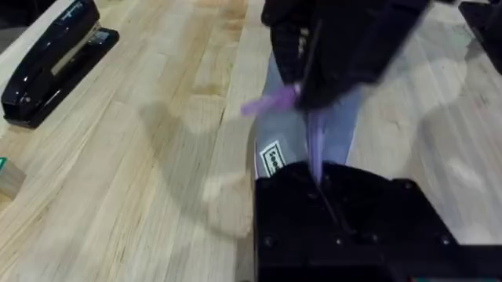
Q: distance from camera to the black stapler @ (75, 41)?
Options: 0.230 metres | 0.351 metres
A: 0.351 metres
